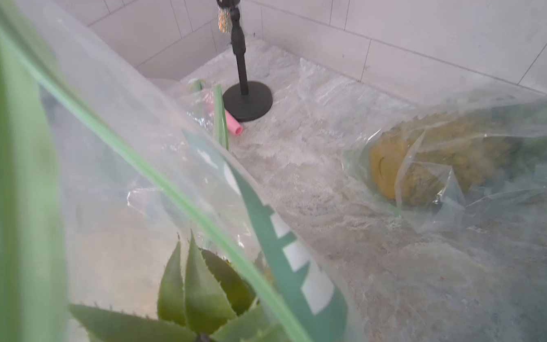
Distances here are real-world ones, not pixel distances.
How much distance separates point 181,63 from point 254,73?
24.0cm

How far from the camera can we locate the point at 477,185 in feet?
1.160

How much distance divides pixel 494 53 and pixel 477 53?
0.063ft

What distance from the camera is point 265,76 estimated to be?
683mm

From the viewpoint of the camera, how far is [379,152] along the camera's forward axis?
399 millimetres

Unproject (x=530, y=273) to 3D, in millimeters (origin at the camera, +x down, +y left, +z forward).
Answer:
(119, -309, 392)

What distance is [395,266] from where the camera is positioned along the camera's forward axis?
40.0cm

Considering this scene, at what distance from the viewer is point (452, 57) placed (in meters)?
0.502

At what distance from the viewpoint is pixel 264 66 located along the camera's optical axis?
705 mm

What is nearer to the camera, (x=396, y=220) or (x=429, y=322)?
(x=429, y=322)

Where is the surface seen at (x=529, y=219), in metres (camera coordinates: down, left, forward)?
(0.063, -0.339, 0.435)

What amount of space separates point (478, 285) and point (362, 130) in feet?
0.908

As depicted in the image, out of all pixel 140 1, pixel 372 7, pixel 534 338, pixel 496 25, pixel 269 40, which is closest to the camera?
pixel 534 338

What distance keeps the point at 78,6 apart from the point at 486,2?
0.711 meters

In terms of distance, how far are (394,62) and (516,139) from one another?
0.255 meters

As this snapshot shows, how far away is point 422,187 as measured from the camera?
0.355m

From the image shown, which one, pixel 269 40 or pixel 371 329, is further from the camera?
pixel 269 40

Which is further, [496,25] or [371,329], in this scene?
[496,25]

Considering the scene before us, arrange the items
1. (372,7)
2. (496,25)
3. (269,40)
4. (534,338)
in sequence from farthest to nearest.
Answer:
(269,40), (372,7), (496,25), (534,338)

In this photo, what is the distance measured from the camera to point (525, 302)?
37.1 centimetres

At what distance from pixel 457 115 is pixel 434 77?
16.7cm

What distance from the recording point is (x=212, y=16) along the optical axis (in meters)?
0.779

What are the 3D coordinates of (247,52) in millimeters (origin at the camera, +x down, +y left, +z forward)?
(-295, 78, 752)
